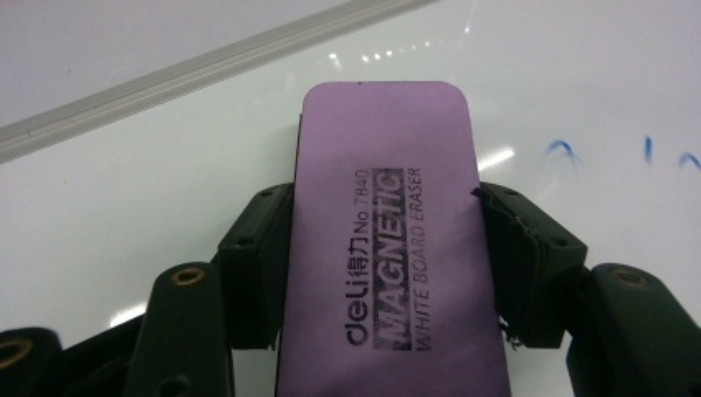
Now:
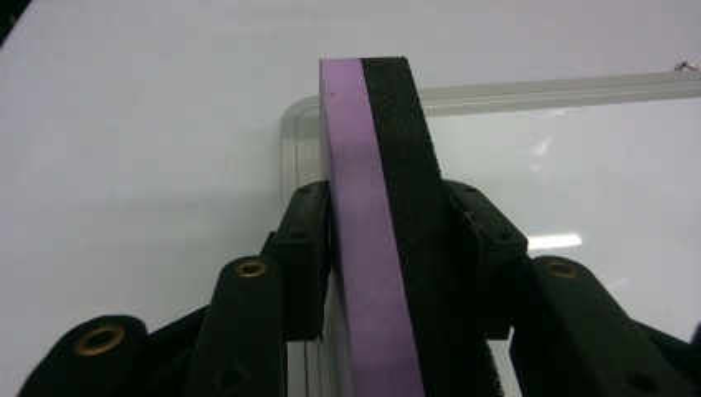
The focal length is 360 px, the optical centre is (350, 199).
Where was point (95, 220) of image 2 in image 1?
out of view
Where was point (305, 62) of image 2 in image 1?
out of view
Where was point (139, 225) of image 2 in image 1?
out of view
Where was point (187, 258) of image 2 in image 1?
out of view
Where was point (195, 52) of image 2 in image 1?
out of view
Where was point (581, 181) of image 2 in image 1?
[248, 156]
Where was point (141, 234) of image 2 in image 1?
out of view
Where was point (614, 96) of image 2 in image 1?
[293, 46]
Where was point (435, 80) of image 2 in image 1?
[118, 81]
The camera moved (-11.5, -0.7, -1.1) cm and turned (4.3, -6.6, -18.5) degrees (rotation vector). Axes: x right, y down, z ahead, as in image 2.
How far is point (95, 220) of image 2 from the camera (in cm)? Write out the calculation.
Match in image 1: out of view, so can't triangulate
Estimated depth ≈ 15.1 cm
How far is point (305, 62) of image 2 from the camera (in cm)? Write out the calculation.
Match in image 1: out of view, so can't triangulate
Estimated depth ≈ 20.3 cm
